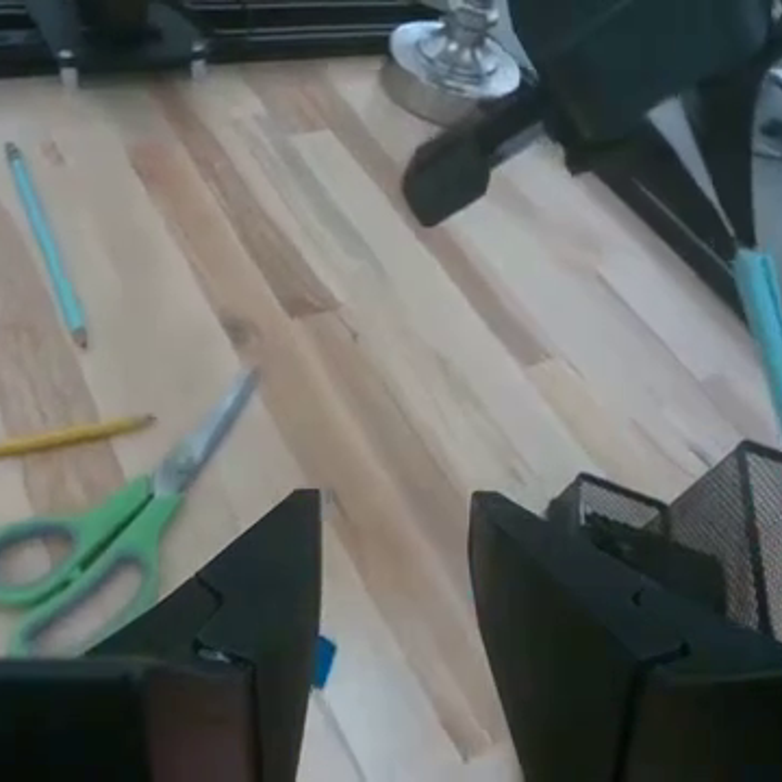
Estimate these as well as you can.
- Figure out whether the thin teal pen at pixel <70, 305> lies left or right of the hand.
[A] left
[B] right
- A
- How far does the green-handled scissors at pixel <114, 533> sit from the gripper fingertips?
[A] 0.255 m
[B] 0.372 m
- A
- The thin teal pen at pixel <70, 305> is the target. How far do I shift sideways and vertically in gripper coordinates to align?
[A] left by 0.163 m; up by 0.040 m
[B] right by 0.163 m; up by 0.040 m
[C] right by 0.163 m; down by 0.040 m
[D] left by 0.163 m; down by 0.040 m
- D
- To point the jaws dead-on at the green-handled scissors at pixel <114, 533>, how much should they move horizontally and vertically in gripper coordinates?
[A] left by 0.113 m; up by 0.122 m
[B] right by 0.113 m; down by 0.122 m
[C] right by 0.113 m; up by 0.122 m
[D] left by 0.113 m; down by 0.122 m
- D
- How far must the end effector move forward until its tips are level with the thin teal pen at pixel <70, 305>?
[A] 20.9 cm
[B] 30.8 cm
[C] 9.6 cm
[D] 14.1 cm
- B
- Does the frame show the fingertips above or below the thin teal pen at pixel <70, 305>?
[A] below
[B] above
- A
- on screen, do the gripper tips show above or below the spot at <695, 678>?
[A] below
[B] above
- B
